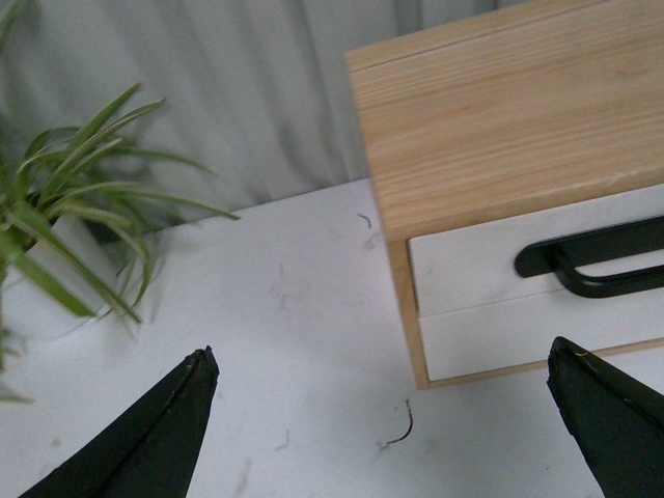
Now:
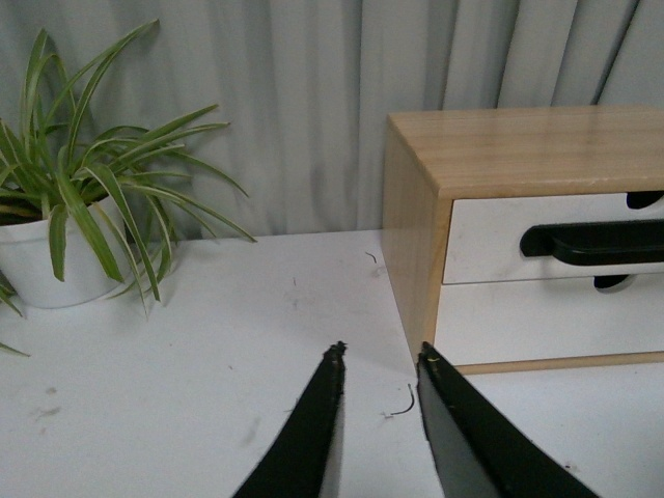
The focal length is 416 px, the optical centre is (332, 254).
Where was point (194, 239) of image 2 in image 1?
[176, 224]
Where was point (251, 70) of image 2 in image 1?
[166, 27]
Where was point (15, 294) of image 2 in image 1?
[8, 333]
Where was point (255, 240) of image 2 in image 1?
[238, 216]
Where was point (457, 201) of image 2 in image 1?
[413, 240]
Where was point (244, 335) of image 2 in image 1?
[232, 350]
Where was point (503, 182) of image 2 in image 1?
[476, 203]
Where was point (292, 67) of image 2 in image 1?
[213, 13]
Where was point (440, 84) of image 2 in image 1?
out of view
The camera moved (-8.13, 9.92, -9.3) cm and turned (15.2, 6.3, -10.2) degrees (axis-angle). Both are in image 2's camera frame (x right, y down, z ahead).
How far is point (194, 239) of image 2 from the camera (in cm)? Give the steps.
Same point in image 1: (176, 224)
Lens distortion: small
Corrected for the turn = (176, 224) rotated by (-15.2, -6.3, 10.2) degrees = (118, 303)
Parallax in x = 118 - 194 = -76 px
Pixels from centre = 118 - 332 = -214 px
Depth = (focal length × move right - pixels from centre × move ahead) / parallax = (416 × (-8.13) - (-214) × (-9.3)) / (-76) = (-3382.08 - 1990.2) / (-76) = -5372.28 / (-76) = 70.7 cm
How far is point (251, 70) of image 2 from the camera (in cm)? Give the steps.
Same point in image 1: (166, 27)
Lens distortion: small
Corrected for the turn = (166, 27) rotated by (-15.2, -6.3, 10.2) degrees = (164, 121)
Parallax in x = 164 - 251 = -87 px
Pixels from centre = 164 - 332 = -168 px
Depth = (focal length × move right - pixels from centre × move ahead) / parallax = (416 × (-8.13) - (-168) × (-9.3)) / (-87) = (-3382.08 - 1562.4) / (-87) = -4944.48 / (-87) = 56.8 cm
